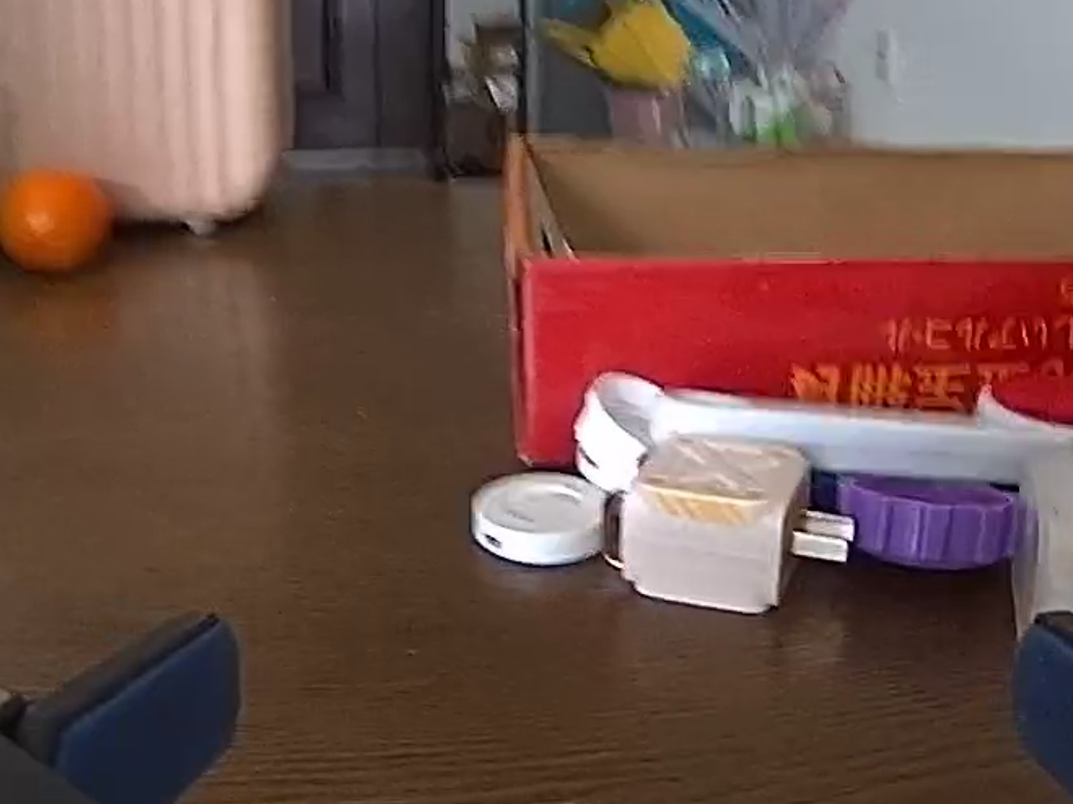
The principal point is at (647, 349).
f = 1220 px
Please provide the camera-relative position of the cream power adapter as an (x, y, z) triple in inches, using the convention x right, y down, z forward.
(0.8, 2.2, 12.2)
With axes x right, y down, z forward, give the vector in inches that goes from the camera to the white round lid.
(-1.0, 2.2, 13.4)
